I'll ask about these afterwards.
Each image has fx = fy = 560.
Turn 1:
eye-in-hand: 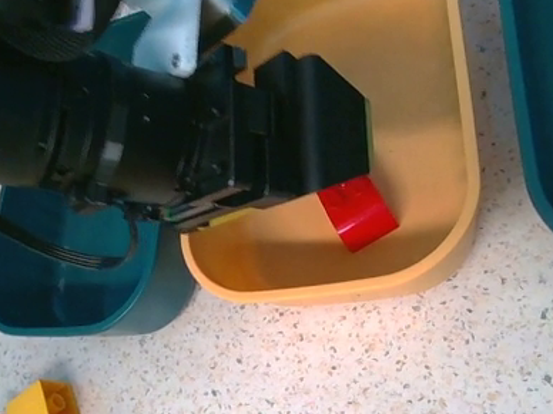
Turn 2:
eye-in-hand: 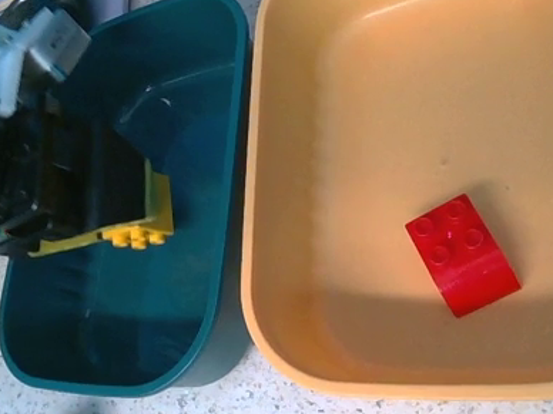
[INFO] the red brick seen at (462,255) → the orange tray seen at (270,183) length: 9.7 cm
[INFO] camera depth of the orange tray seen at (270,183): 28.5 cm
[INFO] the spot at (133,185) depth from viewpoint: 29.3 cm
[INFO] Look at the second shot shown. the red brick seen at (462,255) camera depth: 26.0 cm
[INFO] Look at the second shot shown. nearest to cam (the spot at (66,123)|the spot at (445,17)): The spot at (66,123)
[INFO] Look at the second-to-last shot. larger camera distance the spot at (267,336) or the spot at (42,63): The spot at (267,336)
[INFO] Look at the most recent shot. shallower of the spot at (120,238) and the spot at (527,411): The spot at (527,411)
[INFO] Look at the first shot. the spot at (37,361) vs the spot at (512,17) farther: The spot at (37,361)
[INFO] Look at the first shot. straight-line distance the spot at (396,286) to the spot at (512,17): 13.9 cm
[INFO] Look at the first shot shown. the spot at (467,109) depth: 27.3 cm
